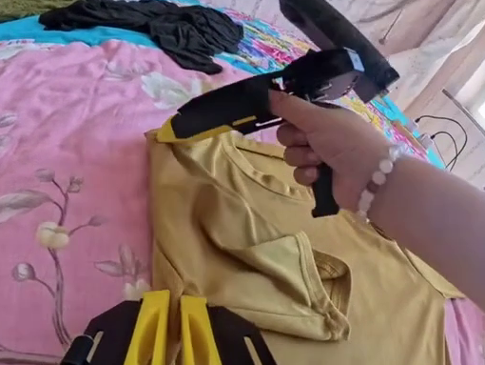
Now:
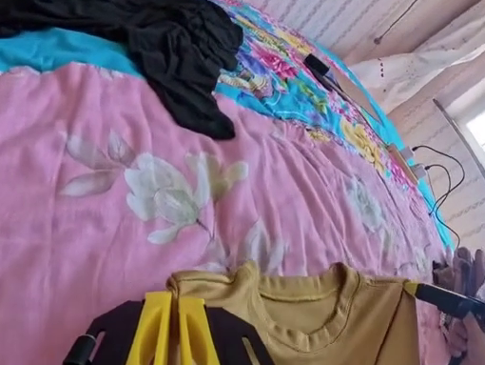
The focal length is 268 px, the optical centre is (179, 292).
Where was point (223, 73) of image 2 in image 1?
[224, 53]
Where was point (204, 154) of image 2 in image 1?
[199, 79]
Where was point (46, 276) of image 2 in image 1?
[86, 108]
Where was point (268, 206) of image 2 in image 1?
hidden
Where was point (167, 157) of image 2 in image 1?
[172, 77]
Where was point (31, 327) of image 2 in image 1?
[72, 124]
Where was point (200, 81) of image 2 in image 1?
[201, 49]
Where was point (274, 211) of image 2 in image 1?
hidden
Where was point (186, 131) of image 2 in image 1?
[188, 70]
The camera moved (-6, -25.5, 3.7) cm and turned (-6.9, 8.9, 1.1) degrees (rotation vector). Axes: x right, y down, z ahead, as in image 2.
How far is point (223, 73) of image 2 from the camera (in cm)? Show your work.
Match in image 1: (224, 53)
Lens distortion: too large to triangulate
Depth ≈ 42.7 cm
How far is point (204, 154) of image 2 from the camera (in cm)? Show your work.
Match in image 1: (199, 79)
Lens distortion: too large to triangulate
Depth ≈ 30.5 cm
